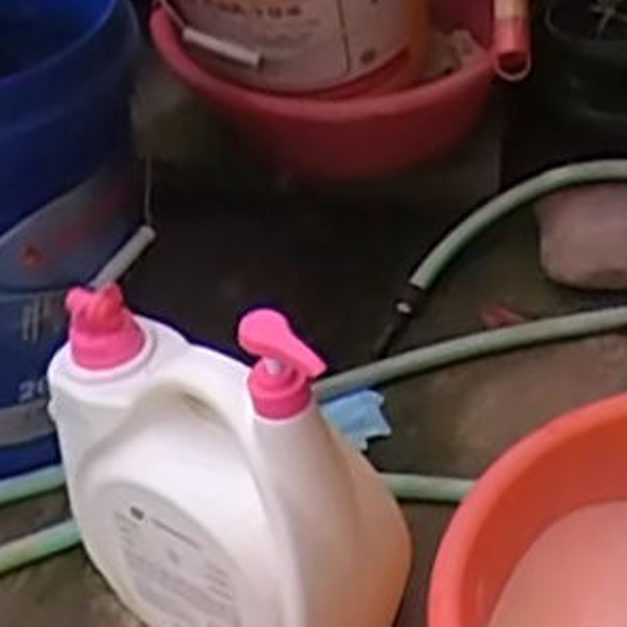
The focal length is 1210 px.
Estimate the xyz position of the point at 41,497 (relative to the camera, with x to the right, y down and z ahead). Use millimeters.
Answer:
(-229, 157, 1060)

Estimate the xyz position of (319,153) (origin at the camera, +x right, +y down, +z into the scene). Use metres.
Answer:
(0.008, -0.162, 1.244)

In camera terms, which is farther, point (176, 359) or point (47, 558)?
point (47, 558)

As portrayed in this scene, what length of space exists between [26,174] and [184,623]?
0.339 meters

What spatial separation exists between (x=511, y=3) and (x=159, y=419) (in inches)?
16.76

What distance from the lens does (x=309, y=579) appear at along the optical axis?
767 mm

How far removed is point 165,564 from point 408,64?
0.599 m

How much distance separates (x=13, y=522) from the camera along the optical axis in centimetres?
105.5

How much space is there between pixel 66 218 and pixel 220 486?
0.287m

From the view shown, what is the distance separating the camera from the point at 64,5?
1117 mm

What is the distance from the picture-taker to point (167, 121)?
49.09 inches

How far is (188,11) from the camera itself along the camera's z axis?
1.196 metres

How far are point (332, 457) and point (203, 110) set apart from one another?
571 mm

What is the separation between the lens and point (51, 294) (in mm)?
961

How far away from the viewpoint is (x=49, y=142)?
2.932 feet

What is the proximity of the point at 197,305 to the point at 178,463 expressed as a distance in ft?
1.739

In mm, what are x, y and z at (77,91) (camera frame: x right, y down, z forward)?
(-167, -158, 905)

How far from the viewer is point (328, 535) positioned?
0.759 m

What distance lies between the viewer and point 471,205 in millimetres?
1280

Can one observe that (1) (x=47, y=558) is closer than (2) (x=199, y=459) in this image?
No
